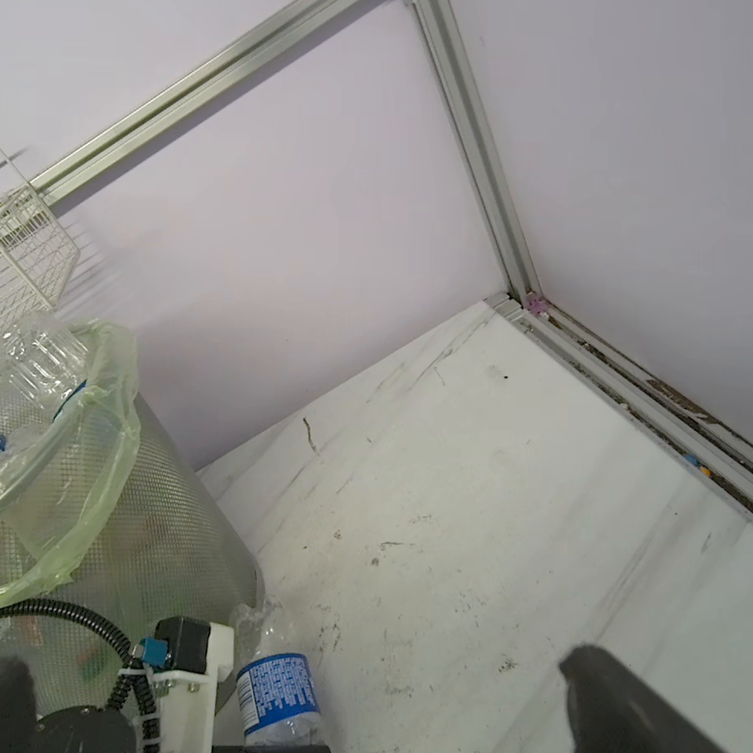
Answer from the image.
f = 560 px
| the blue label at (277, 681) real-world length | 2.2 inches |
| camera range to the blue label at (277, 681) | 16.7 inches |
